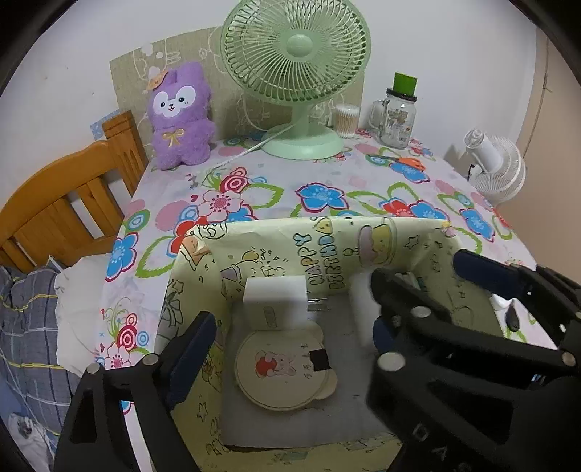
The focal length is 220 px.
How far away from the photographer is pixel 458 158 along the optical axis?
0.69 meters

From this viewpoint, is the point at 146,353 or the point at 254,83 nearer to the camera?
the point at 146,353

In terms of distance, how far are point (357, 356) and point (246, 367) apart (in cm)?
9.1

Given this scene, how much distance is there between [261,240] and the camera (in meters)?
0.14

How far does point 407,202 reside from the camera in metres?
0.31

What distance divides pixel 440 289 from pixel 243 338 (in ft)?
0.54

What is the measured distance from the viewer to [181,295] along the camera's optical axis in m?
0.11

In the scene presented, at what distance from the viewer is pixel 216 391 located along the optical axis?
0.13 m

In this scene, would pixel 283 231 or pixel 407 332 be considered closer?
pixel 407 332

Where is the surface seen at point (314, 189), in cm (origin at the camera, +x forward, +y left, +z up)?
(31.9, -3.2, 9.4)

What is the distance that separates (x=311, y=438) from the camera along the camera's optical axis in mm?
126

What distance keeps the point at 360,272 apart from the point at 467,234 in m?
0.25

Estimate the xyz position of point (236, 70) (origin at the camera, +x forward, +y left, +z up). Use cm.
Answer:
(23.5, 8.1, 26.5)

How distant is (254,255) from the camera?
0.15m

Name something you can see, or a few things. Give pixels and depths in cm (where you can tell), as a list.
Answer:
- round cream bear-eared disc (283,367): 15.4 cm
- white block (274,297): 14.9 cm
- wooden bedframe (73,189)
- box (326,247): 15.0 cm

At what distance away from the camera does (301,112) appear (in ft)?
1.19

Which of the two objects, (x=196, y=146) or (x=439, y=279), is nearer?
(x=439, y=279)

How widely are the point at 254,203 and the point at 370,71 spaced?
48.0cm
